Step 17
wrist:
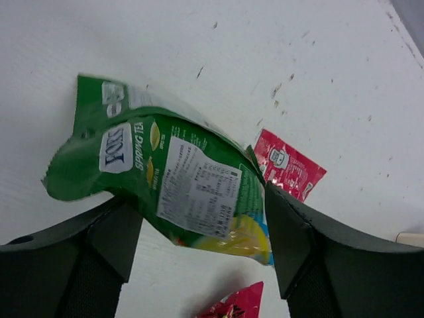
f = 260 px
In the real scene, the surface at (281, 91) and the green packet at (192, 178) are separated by 20.0 centimeters, point to point.
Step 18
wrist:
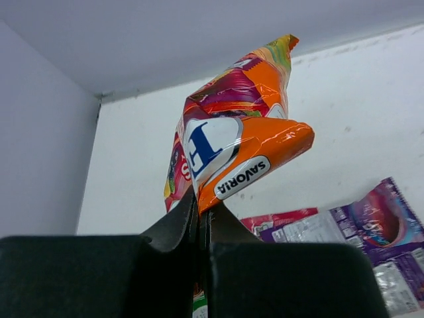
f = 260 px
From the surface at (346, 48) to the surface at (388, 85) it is 10.5 centimeters.
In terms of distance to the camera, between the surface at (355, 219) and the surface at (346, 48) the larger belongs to the surface at (346, 48).
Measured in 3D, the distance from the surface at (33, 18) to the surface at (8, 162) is 24.1 centimeters.
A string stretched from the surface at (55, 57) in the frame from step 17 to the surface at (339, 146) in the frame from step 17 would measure 32.3 centimeters.
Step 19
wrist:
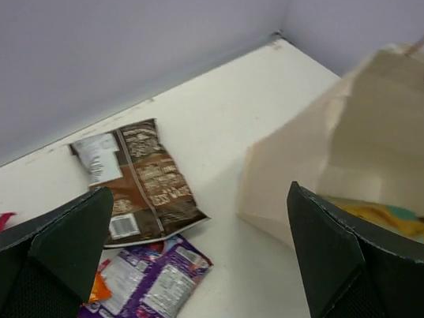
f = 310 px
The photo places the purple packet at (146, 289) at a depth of 42.5 centimeters.
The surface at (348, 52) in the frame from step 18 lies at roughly 44.5 centimeters from the camera.
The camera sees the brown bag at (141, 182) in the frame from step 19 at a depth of 51.2 centimeters.
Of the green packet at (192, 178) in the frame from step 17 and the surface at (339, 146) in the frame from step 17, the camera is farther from the surface at (339, 146) in the frame from step 17.
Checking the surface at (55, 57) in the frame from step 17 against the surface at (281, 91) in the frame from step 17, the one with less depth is the surface at (55, 57) in the frame from step 17.
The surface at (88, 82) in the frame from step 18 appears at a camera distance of 55.6 centimeters.
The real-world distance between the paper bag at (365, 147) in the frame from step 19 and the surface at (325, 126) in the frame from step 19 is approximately 22.3 centimeters.
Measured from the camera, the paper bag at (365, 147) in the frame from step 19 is 46.4 centimeters away.
